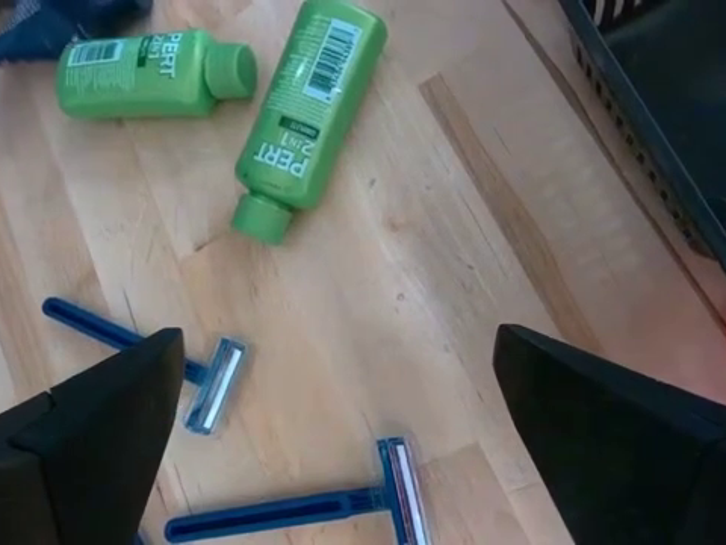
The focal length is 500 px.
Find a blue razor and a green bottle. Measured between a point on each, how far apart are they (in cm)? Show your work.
Blue razor: at (214, 377), depth ≈ 20.6 cm
Green bottle: at (161, 74), depth ≈ 21.5 cm
Difference in the image plane ≈ 13.3 cm
Depth difference = 21.5 - 20.6 = 0.9 cm
Distance = √(difference in the image plane² + depth difference²) = √(13.3² + 0.9²) = 13.3 cm
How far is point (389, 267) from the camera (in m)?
0.200
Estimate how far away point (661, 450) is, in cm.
6.7
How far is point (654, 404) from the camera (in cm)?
7.0
